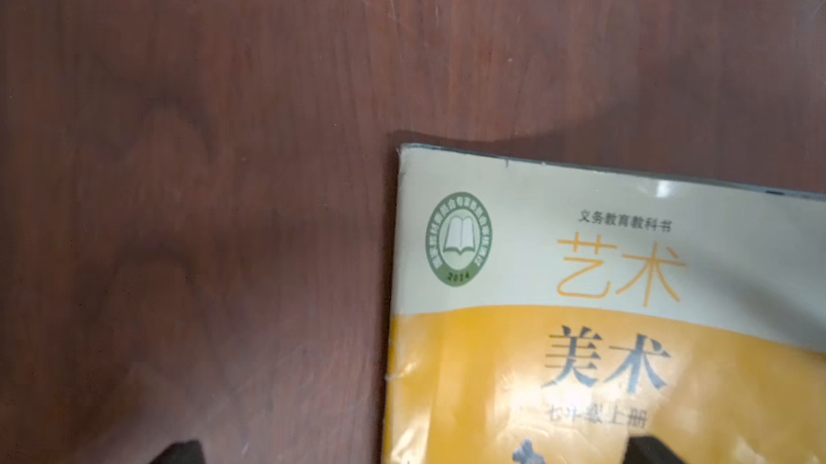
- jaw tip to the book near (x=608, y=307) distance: 93 millimetres
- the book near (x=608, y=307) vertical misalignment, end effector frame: 21 millimetres down
